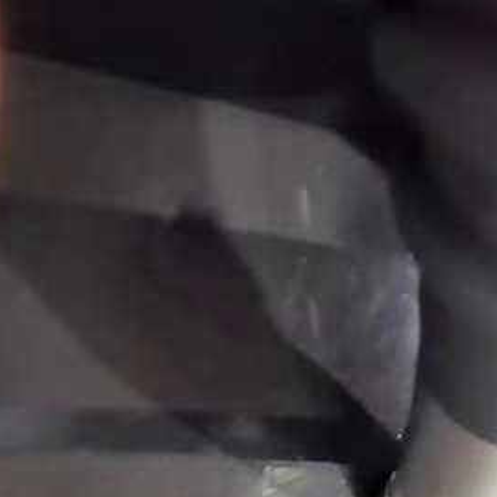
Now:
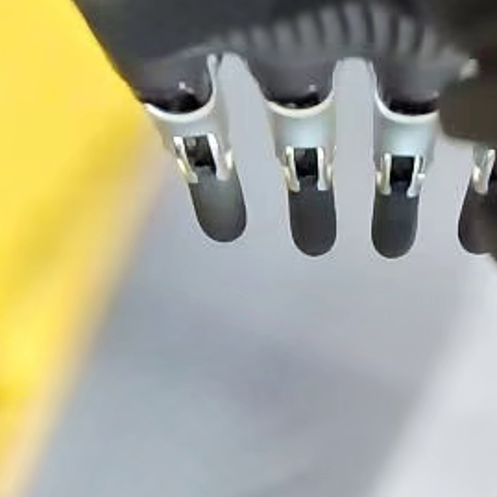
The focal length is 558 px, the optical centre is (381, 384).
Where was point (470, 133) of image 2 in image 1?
on the gripper
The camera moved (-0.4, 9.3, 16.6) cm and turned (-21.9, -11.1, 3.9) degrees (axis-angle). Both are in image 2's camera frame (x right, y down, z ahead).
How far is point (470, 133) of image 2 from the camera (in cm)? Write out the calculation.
In image 1: it moves with the camera, so can't triangulate
Depth by eye ≈ 6.5 cm
